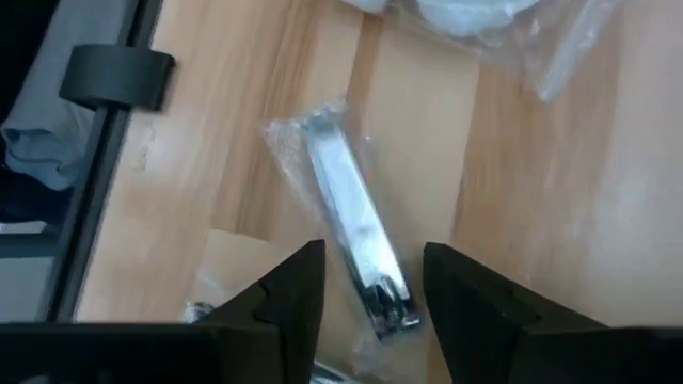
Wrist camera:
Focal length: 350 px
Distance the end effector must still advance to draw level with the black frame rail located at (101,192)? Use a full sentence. The approach-axis offset between the TCP and the black frame rail located at (101,192) is 0.044 m.
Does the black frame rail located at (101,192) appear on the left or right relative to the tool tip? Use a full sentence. With the gripper as reference, the black frame rail located at (101,192) sits to the left.
